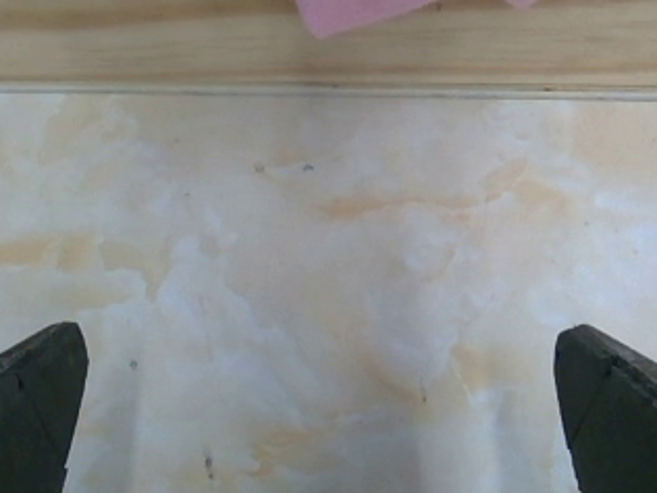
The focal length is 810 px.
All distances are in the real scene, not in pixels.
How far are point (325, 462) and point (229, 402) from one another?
0.029 m

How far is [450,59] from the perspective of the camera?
24.1cm

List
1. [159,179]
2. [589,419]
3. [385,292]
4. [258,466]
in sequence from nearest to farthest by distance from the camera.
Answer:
[589,419] < [258,466] < [385,292] < [159,179]

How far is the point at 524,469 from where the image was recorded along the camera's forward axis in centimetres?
19.7

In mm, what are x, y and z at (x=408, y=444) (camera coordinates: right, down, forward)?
(20, 49, 201)

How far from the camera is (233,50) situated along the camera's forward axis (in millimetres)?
241

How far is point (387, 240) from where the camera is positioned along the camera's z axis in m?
0.230

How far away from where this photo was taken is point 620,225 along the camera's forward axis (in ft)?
0.756

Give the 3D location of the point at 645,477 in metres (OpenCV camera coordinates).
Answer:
(0.041, 0.030, 0.106)

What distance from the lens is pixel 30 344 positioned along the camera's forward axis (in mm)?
136

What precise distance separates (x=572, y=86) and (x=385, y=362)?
106 millimetres

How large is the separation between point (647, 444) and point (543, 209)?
0.445 feet

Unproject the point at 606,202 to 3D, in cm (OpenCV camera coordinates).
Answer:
(8.0, -1.3, 23.5)

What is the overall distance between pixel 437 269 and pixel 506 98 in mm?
65

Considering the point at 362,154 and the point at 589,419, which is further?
the point at 362,154

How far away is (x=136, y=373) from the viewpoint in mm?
212

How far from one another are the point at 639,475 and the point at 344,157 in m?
0.153

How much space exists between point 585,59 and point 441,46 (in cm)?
4.3

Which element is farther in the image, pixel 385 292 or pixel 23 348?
pixel 385 292

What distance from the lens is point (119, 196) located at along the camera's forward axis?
0.240 m

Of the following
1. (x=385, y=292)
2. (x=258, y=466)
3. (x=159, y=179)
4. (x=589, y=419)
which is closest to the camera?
(x=589, y=419)

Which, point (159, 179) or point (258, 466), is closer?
point (258, 466)

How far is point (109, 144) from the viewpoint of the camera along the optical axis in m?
0.250
